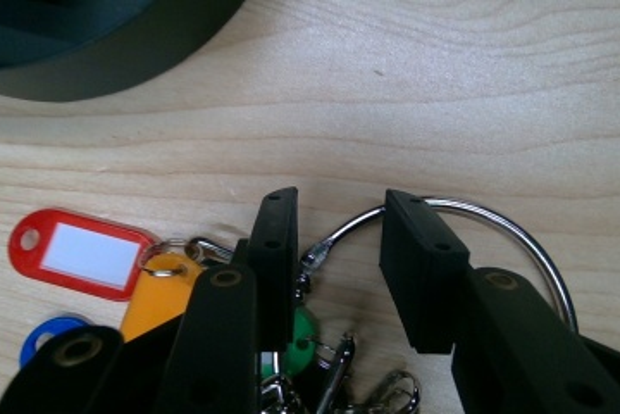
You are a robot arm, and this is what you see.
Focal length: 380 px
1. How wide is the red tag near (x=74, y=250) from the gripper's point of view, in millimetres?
approx. 22 millimetres
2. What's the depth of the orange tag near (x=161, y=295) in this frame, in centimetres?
approx. 10.3 centimetres
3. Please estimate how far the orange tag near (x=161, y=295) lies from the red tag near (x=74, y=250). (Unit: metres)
approx. 0.034 metres
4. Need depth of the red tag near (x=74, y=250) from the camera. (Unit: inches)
approx. 4.4 inches
